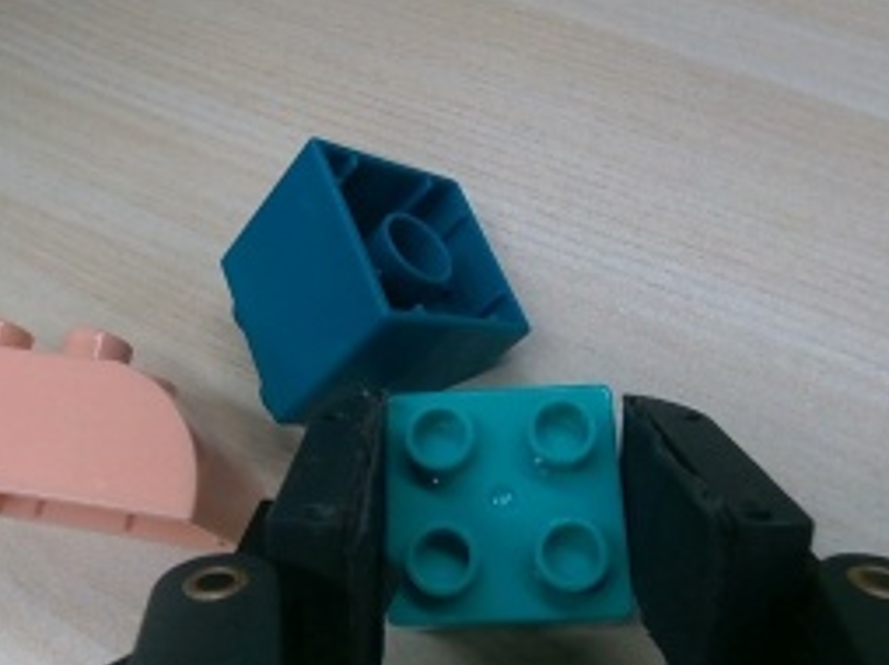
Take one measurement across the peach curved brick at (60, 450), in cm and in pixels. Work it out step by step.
Physical size ~ 2.9 cm
Edge pixels: (48, 520), (82, 330)
Apparent size = sqrt((82 - 48)**2 + (520 - 330)**2) = 193 px
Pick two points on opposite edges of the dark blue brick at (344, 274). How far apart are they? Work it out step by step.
Physical size ~ 4.2 cm
Edge pixels: (236, 311), (482, 229)
Apparent size = sqrt((482 - 236)**2 + (311 - 229)**2) = 259 px
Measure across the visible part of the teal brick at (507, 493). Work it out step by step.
Physical size ~ 2.7 cm
Edge pixels: (503, 390), (513, 624)
Apparent size = sqrt((513 - 503)**2 + (624 - 390)**2) = 234 px
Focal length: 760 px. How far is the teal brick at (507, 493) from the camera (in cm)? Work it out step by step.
Distance from the camera = focal length * physical size / apparent size = 760 * 2.7 / 234 = 8.8 cm
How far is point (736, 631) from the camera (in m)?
0.071
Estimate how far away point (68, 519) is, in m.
0.115
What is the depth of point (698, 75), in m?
0.145
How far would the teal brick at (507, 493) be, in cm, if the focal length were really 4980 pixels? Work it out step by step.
Distance from the camera = focal length * physical size / apparent size = 4980 * 2.7 / 234 = 57.5 cm
